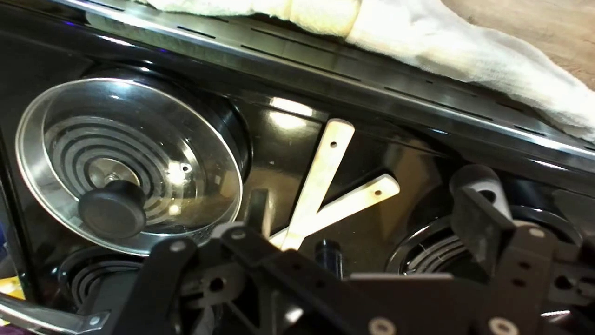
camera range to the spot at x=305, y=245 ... 42.2 cm
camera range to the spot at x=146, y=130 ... 32.0 cm
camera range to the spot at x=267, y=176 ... 36.2 cm
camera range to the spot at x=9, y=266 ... 46.5 cm
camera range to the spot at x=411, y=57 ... 35.4 cm
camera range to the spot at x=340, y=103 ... 30.7 cm
